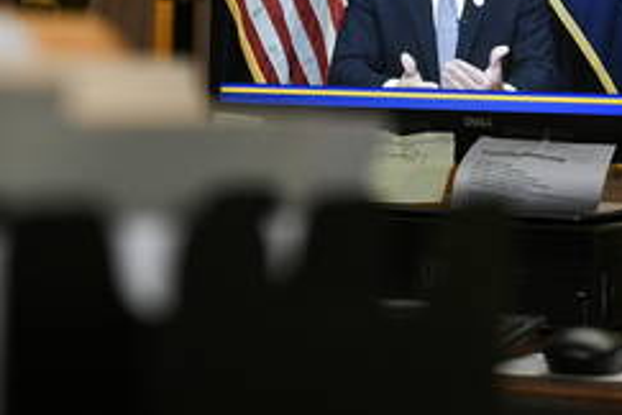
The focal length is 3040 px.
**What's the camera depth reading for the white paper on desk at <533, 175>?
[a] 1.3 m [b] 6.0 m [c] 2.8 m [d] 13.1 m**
c

